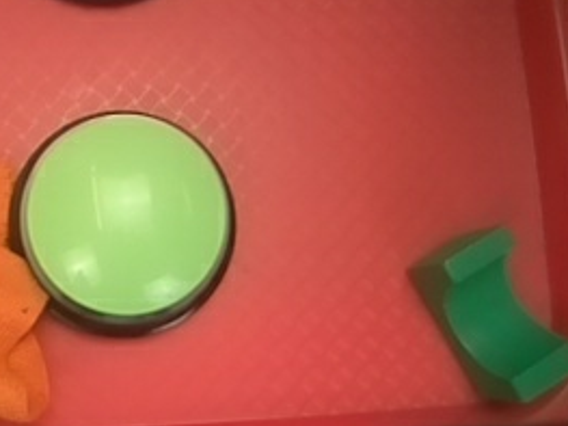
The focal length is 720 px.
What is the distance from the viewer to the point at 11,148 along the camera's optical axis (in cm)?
27.9

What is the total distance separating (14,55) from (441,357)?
0.218 metres

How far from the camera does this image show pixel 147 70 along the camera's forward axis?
0.297 meters

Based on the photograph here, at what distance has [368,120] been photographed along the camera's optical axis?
0.321 meters

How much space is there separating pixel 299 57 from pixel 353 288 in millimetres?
99

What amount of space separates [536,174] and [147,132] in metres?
0.175

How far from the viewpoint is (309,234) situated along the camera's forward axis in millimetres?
307

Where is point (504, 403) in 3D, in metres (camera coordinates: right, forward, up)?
(0.091, 0.312, -0.078)

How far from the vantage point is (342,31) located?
0.324m

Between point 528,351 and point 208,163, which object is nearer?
point 208,163

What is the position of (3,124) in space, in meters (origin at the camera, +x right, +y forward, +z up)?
(-0.111, 0.279, 0.038)

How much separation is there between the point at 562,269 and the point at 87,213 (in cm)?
20.2

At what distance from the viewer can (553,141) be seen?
0.335 metres

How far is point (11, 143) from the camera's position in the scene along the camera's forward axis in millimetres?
279

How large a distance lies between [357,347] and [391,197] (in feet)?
0.210

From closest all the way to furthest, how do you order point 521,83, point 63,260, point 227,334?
point 63,260 → point 227,334 → point 521,83

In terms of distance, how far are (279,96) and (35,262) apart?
0.124 meters

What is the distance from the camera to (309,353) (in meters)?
0.300

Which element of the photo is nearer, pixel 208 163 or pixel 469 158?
pixel 208 163

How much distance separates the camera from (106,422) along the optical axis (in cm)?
27.4

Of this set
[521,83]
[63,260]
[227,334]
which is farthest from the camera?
[521,83]

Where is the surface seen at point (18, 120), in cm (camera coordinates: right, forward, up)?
(-10.5, 28.1, 4.0)

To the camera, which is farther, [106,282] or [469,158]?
[469,158]
